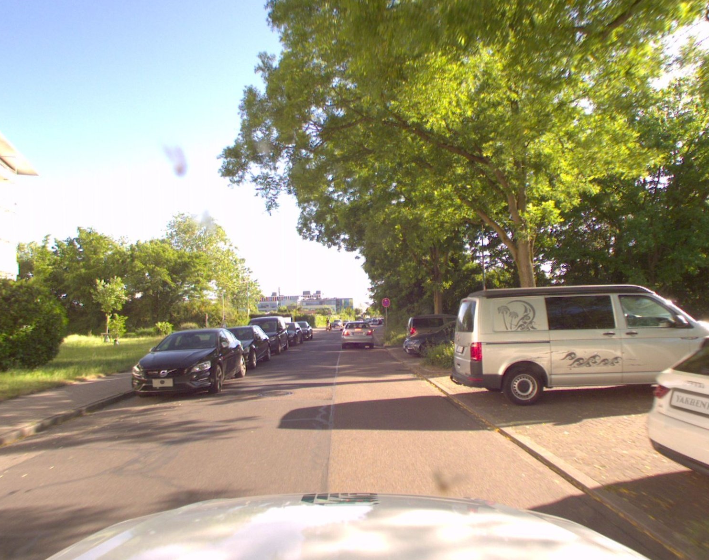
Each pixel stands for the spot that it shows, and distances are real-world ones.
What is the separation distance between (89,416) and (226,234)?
55730 millimetres

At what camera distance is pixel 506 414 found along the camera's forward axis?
23.8 feet

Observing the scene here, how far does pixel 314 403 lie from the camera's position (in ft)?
27.5

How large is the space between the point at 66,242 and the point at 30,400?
51.3 meters

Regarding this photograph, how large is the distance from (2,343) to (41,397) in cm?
376

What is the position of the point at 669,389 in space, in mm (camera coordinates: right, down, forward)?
(2759, 958, 4154)

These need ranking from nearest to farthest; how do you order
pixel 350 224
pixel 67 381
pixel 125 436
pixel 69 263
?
pixel 125 436 → pixel 67 381 → pixel 350 224 → pixel 69 263

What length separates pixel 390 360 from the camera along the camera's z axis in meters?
17.2

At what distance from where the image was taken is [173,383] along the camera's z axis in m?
9.18

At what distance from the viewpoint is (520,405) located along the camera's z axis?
7.85 meters

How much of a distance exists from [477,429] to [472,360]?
6.67 feet

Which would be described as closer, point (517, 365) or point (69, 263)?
point (517, 365)

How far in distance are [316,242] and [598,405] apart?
987 inches

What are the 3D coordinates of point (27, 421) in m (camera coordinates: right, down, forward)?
(-5.22, 2.22, 6.99)

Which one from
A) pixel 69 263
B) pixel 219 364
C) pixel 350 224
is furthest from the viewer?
pixel 69 263

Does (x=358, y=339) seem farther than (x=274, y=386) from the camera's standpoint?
Yes

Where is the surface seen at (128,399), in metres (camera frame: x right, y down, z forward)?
(-4.95, 2.57, 9.72)

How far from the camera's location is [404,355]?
1952 centimetres

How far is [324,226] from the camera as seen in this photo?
27.6m

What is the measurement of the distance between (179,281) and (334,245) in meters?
25.2

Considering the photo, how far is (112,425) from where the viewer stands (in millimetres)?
6990

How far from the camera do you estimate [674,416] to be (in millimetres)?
4005
